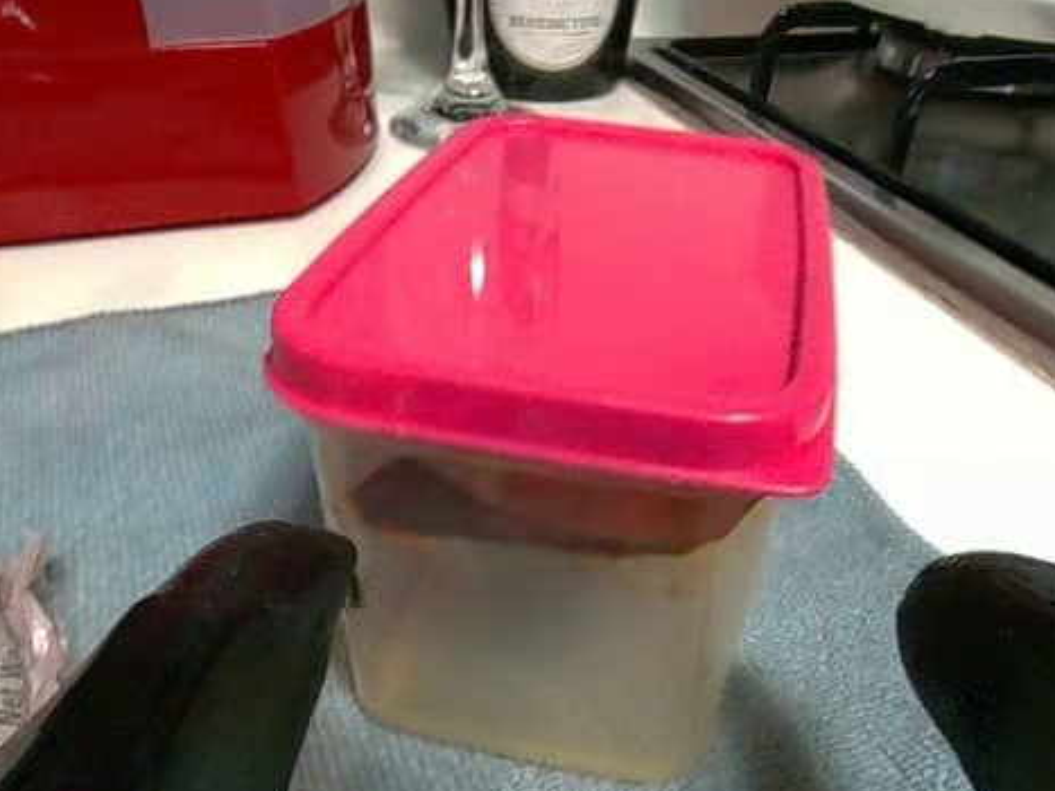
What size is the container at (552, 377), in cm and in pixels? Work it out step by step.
Actual size ≈ 10.7 cm
Endpoints: (514, 756), (579, 122)
Size in the image = √((579 − 514)² + (756 − 122)²) = 637 px
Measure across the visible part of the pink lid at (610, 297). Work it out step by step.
Actual size ≈ 6.3 cm
Endpoints: (319, 259), (832, 327)
Size in the image = √((832 − 319)² + (327 − 259)²) = 517 px
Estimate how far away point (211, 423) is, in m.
0.195
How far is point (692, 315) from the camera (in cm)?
11.0
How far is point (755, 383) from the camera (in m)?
0.098
